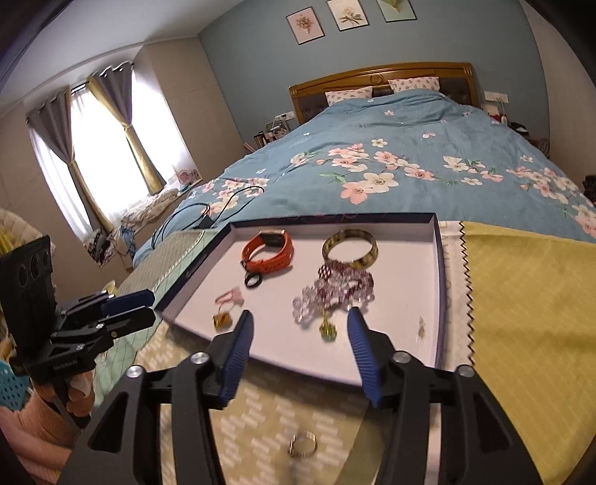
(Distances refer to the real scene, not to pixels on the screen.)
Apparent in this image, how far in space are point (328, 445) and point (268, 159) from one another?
1231mm

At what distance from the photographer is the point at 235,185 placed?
39.62 inches

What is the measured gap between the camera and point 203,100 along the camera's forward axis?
2.077 meters

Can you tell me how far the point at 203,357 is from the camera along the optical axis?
7.2 cm

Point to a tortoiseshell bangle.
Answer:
(350, 248)

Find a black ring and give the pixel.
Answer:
(253,279)

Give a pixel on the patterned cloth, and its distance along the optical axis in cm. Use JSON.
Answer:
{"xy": [268, 421], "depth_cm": 14.1}

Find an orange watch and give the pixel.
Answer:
(269,250)

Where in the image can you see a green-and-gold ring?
[327,330]

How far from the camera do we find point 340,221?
10.76 inches

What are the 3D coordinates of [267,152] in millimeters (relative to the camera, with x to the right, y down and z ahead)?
(-187, -616, 1225)

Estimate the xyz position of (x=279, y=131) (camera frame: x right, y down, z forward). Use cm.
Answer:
(-22.5, -143.7, 230.3)

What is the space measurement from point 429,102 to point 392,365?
72.01 inches

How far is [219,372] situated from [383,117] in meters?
1.514

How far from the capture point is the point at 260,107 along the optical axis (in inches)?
88.99

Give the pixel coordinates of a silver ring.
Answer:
[302, 444]

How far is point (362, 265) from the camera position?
230 millimetres

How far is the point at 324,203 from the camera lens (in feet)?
1.622

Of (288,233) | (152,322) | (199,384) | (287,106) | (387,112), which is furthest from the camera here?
(287,106)

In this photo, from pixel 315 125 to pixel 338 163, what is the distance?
1.144 metres

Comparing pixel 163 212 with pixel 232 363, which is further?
pixel 163 212

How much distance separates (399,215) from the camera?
237mm

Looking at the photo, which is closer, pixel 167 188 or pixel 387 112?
pixel 387 112
